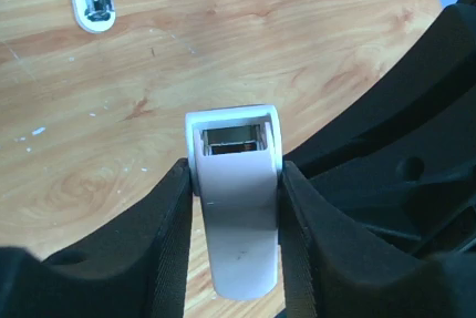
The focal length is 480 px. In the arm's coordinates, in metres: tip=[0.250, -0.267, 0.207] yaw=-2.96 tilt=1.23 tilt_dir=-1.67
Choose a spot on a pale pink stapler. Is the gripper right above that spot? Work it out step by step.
Pale pink stapler: at (236, 222)
Where the gripper would land: (41, 200)
Offset right in the picture ≈ -0.002 m
Offset up in the picture ≈ -0.017 m
Picture right, in the arm's axes = (cos(yaw), sin(yaw)) = (cos(-2.96), sin(-2.96)) = (-0.984, -0.181)
Picture up, in the arm's axes = (-sin(yaw), cos(yaw)) = (0.181, -0.984)
Move = offset right · picture right + offset up · picture up = -0.002 · (-0.984, -0.181) + (-0.017) · (0.181, -0.984) = (-0.001, 0.017) m
New position = tip + move = (0.250, -0.267) + (-0.001, 0.017) = (0.249, -0.250) m
Length of the move = √((-0.001)² + 0.017²) = 0.017 m
Lined up (within 0.02 m)? 0.017 < 0.02, so yes
